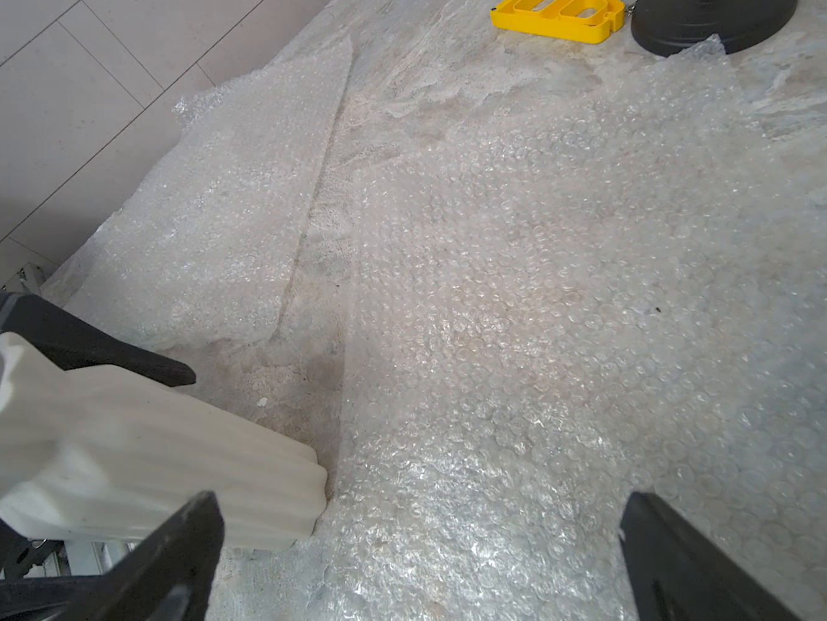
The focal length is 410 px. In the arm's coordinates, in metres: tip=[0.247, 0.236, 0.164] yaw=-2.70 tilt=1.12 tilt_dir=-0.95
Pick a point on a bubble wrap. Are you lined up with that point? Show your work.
Bubble wrap: at (552, 267)
Going straight down, the gripper lands at: (527, 555)
Gap right in the picture ≈ 0.039 m
Gap up in the picture ≈ 0.155 m
Picture right, in the arm's axes = (cos(yaw), sin(yaw)) = (cos(-2.70), sin(-2.70)) = (-0.904, -0.427)
Picture up, in the arm's axes = (-sin(yaw), cos(yaw)) = (0.427, -0.904)
Move = gap right × picture right + gap up × picture up = 0.039 × (-0.904, -0.427) + 0.155 × (0.427, -0.904) = (0.031, -0.157) m
New position = tip + move = (0.247, 0.236) + (0.031, -0.157) = (0.278, 0.079) m
Length of the move = √(0.031² + (-0.157)²) = 0.160 m
Lined up (within 0.02 m)? 0.160 ≥ 0.02, so no
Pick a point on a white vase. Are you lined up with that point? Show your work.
White vase: at (105, 458)
Going straight down, the gripper lands at: (527, 555)
Gap right in the picture ≈ -0.128 m
Gap up in the picture ≈ 0.022 m
Picture right, in the arm's axes = (cos(yaw), sin(yaw)) = (cos(-2.70), sin(-2.70)) = (-0.904, -0.427)
Picture up, in the arm's axes = (-sin(yaw), cos(yaw)) = (0.427, -0.904)
Move = gap right × picture right + gap up × picture up = -0.128 × (-0.904, -0.427) + 0.022 × (0.427, -0.904) = (0.125, 0.035) m
New position = tip + move = (0.247, 0.236) + (0.125, 0.035) = (0.372, 0.271) m
Length of the move = √(0.125² + 0.035²) = 0.130 m
Lined up (within 0.02 m)? 0.130 ≥ 0.02, so no
